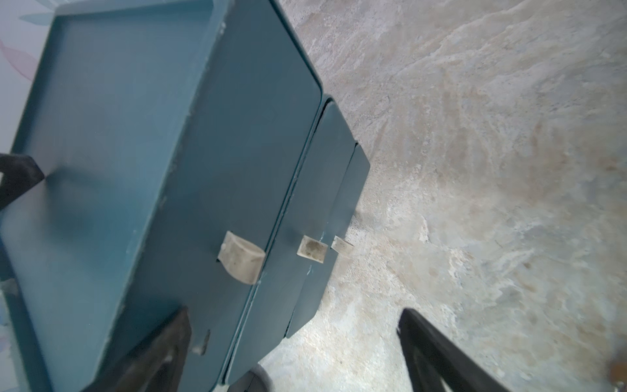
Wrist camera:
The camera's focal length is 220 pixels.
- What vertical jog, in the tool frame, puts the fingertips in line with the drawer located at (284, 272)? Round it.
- It's 1 inch down.
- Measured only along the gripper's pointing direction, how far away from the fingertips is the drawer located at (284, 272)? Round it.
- I'd say 2 inches.
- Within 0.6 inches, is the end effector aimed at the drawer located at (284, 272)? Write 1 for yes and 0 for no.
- 0
